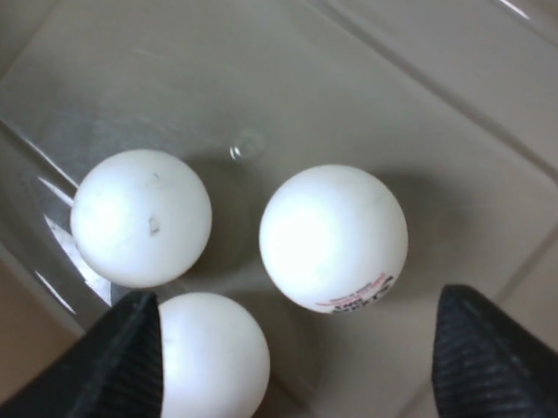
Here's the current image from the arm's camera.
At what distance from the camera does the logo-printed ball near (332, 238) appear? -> 16.9 cm
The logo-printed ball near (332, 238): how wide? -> 3.8 cm
